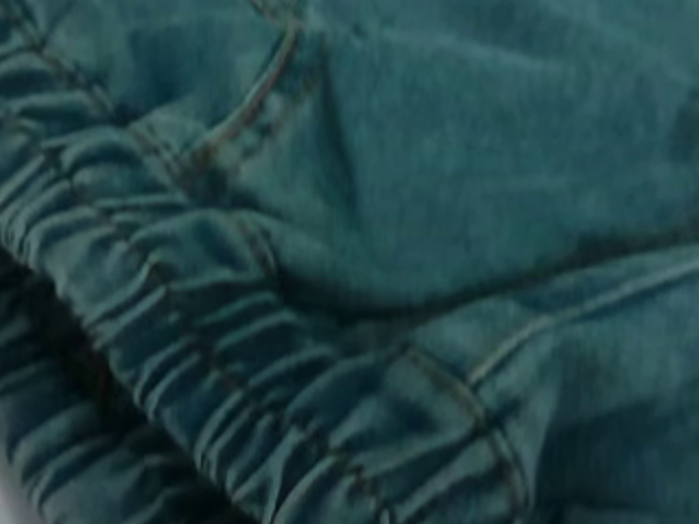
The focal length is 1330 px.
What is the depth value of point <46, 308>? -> roughly 25.0 cm
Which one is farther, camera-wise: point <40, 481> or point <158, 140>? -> point <158, 140>
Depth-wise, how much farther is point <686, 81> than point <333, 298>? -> roughly 8.5 cm
